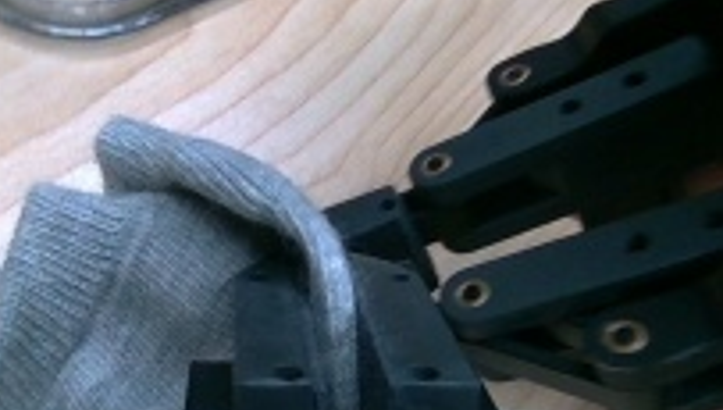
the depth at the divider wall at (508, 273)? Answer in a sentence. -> I don't see the divider wall anywhere in the frame.
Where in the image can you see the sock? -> (5, 369)
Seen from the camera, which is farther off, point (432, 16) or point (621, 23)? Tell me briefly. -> Probably point (432, 16).
